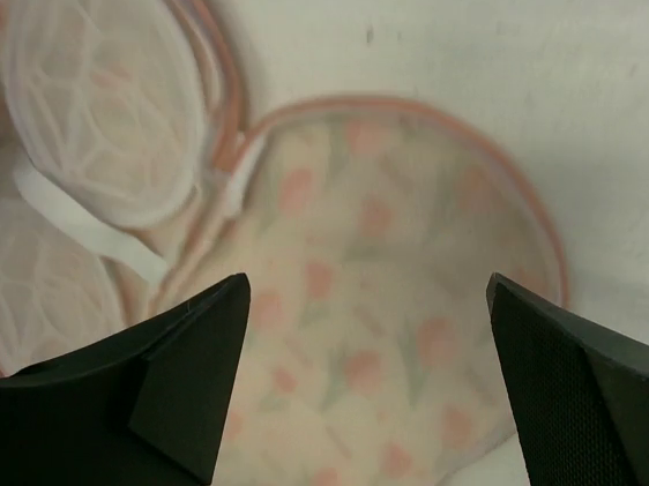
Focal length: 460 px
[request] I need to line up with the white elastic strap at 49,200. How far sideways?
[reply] Left 8.5 inches
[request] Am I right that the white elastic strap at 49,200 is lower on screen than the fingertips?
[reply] No
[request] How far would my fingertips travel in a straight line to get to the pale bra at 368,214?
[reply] 3.3 inches
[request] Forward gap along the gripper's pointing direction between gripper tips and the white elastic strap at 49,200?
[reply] 4.8 inches
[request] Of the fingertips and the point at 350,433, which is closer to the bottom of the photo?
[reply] The point at 350,433
